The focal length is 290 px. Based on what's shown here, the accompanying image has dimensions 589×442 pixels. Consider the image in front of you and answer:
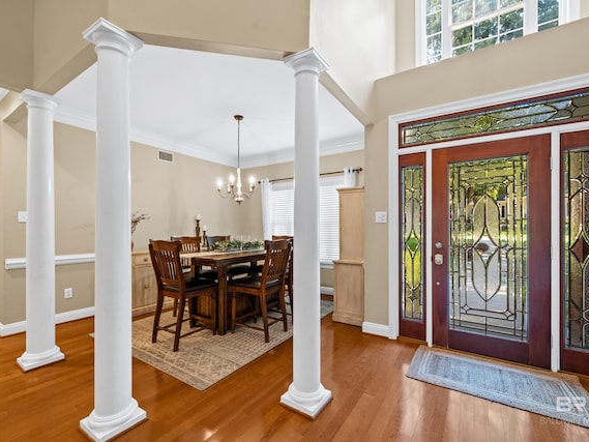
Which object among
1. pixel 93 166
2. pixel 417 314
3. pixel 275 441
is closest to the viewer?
pixel 275 441

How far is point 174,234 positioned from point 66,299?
5.76ft

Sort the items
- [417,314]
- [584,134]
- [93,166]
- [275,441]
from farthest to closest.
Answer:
[93,166]
[417,314]
[584,134]
[275,441]

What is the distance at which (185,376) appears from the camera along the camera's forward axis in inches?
91.8

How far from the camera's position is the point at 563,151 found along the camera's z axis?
240 centimetres

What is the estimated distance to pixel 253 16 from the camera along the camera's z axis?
1.87m

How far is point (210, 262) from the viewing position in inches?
117

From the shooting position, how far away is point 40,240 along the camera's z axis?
2.51m

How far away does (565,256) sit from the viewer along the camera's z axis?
2398 millimetres

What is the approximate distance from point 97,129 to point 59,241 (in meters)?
2.78

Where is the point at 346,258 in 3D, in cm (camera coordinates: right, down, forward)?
(68, 49, 381)

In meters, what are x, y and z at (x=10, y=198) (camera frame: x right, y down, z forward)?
(-3.23, -0.26, 3.31)

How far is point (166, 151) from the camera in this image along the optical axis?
491cm

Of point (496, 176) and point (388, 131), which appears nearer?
point (496, 176)

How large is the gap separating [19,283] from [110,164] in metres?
2.86

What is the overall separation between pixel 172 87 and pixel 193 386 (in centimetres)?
291

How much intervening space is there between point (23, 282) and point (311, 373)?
3584 mm

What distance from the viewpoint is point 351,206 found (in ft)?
12.5

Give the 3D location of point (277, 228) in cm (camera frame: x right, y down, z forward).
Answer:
(-34, 15, 593)

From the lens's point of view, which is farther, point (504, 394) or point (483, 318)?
point (483, 318)

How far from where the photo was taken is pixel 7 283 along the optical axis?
328cm

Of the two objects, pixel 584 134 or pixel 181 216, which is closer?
pixel 584 134

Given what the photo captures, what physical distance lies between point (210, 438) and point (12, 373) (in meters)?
2.01
